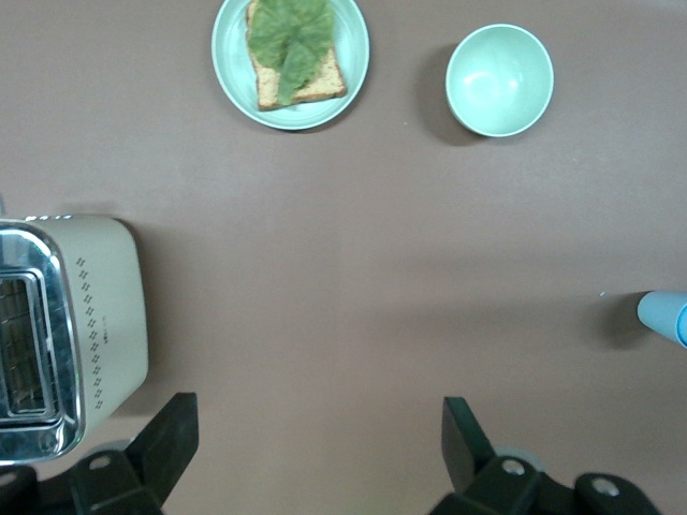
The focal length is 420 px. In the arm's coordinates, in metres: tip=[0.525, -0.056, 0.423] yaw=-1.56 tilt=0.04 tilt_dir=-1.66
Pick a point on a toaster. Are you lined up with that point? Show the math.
Toaster: at (72, 308)
Where the gripper would land: (328, 278)
Gap right in the image ≈ -0.257 m
Gap up in the image ≈ -0.002 m
Image right, in the arm's axes = (cos(yaw), sin(yaw)) = (cos(-1.56), sin(-1.56)) = (0.011, -1.000)
Image up, in the arm's axes = (-sin(yaw), cos(yaw)) = (1.000, 0.011)
Move = gap right × image right + gap up × image up = -0.257 × (0.011, -1.000) + (-0.002) × (1.000, 0.011) = (-0.005, 0.257) m
Goal = tip + move = (0.525, -0.056) + (-0.005, 0.257) = (0.520, 0.201) m
Length of the move = √((-0.005)² + 0.257²) = 0.257 m
Lined up (within 0.02 m)? 0.257 ≥ 0.02, so no
